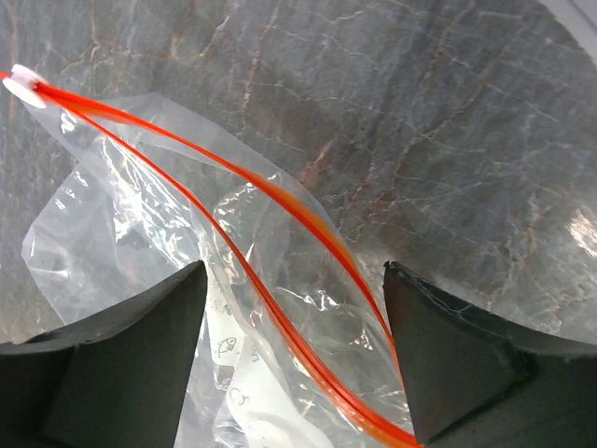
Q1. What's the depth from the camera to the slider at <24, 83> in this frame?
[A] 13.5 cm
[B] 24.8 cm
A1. [A]

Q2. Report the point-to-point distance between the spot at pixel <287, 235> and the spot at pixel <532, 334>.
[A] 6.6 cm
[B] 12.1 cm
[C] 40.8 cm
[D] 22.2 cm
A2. [B]

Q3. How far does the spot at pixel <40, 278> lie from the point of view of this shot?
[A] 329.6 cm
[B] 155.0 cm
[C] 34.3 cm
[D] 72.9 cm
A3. [C]

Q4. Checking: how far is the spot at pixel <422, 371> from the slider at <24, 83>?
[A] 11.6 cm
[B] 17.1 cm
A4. [B]

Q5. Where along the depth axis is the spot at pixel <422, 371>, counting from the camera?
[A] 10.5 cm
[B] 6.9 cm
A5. [A]

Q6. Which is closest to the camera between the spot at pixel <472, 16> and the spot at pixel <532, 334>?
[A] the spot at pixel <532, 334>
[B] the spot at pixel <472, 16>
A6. [A]

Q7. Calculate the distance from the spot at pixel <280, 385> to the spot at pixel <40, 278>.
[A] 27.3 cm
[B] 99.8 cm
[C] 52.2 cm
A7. [A]

